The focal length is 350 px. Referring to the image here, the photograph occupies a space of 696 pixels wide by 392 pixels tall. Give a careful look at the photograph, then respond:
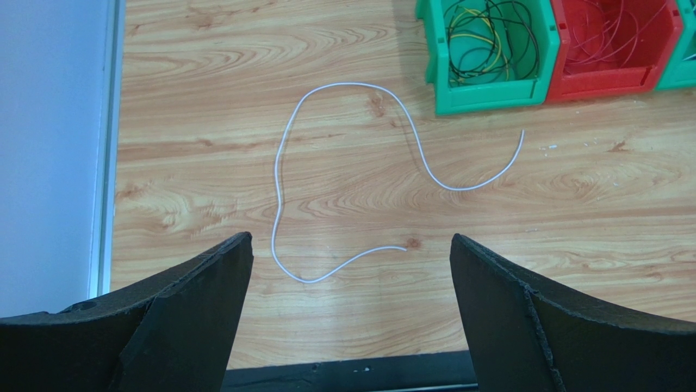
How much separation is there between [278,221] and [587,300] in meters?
0.351

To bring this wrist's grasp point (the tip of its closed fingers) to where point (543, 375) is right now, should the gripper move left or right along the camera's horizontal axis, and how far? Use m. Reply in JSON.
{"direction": "right", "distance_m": 0.042}

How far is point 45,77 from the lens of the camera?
39.9 cm

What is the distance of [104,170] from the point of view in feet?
1.431

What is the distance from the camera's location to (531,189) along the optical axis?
1.304ft

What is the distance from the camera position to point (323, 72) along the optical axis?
1.437ft

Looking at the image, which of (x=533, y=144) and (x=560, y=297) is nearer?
(x=560, y=297)

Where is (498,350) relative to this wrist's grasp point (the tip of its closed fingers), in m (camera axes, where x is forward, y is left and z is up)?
(-0.050, -0.042, -0.024)

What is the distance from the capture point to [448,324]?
373 mm

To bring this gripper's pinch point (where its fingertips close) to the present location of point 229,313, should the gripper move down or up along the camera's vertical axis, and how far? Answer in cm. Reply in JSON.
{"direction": "down", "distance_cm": 2.0}

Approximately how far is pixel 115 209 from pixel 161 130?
0.353 feet

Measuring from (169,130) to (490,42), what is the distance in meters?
0.410

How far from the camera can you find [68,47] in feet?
1.417

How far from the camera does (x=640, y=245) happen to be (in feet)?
1.248

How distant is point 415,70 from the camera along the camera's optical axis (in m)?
0.433

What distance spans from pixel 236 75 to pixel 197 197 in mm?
161

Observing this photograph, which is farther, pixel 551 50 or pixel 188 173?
pixel 188 173

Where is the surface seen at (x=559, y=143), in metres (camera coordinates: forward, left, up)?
(0.407, -0.240, 0.065)

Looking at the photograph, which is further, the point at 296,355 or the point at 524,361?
the point at 296,355

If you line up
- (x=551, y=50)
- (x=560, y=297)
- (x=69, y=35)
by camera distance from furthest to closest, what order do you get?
(x=69, y=35)
(x=551, y=50)
(x=560, y=297)

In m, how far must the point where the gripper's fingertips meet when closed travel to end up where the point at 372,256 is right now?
0.247

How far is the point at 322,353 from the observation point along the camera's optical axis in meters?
0.373

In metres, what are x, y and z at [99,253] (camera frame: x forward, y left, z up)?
(0.413, 0.300, -0.064)

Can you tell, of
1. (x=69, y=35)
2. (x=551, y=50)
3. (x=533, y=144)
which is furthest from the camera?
(x=69, y=35)

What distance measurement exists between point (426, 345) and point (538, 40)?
34.1cm

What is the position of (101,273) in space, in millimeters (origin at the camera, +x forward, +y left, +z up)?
(407, 293, -86)

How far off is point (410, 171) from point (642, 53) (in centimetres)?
28.3
